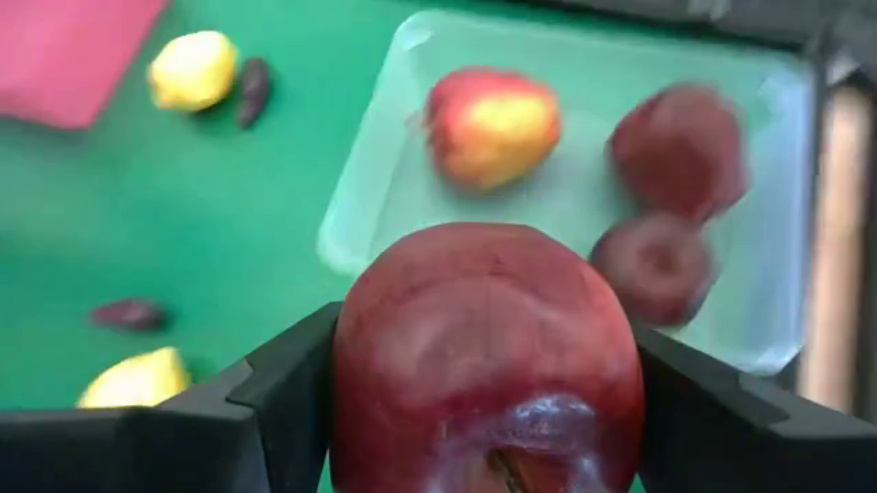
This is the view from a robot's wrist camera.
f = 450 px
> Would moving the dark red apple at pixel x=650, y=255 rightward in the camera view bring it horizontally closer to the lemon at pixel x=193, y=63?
no
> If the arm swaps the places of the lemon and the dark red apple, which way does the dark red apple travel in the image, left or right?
left
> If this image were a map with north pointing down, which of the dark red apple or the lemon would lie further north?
the dark red apple
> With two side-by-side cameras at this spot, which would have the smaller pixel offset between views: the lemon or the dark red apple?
the lemon
